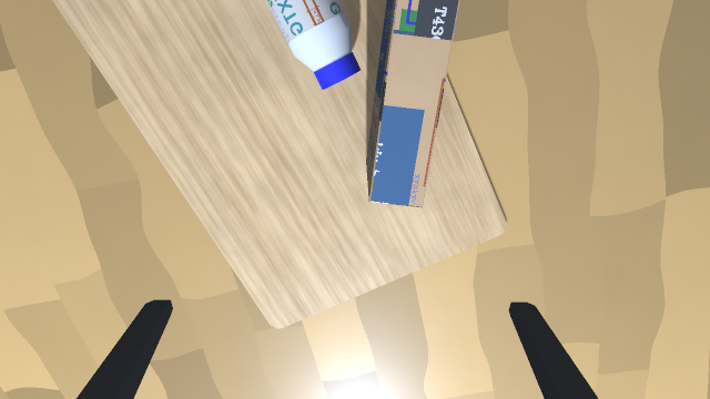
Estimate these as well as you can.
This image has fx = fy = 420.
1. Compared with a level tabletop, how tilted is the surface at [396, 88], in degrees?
0
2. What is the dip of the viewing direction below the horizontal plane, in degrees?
70
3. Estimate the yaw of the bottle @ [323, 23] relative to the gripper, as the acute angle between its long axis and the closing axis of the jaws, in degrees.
62
